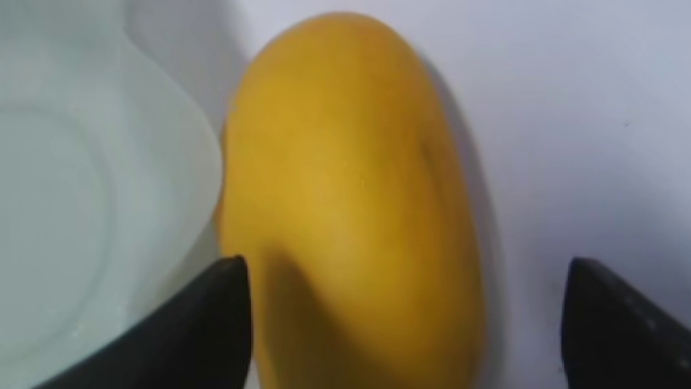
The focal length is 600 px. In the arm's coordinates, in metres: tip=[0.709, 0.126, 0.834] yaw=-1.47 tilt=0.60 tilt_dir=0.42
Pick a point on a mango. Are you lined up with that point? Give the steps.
Mango: at (355, 238)
Spot straight below the gripper: (407, 298)
Offset right in the picture: about -0.011 m
Offset up in the picture: about 0.013 m
Picture right, in the arm's axes = (cos(yaw), sin(yaw)) = (cos(-1.47), sin(-1.47)) = (0.101, -0.995)
Picture up, in the arm's axes = (-sin(yaw), cos(yaw)) = (0.995, 0.101)
Move = offset right * picture right + offset up * picture up = -0.011 * (0.101, -0.995) + 0.013 * (0.995, 0.101) = (0.012, 0.012) m
Goal = tip + move = (0.709, 0.126) + (0.012, 0.012) = (0.721, 0.138) m
Length of the move = sqrt(0.012^2 + 0.012^2) = 0.017 m
Lined up (within 0.02 m)? 0.017 < 0.02, so yes
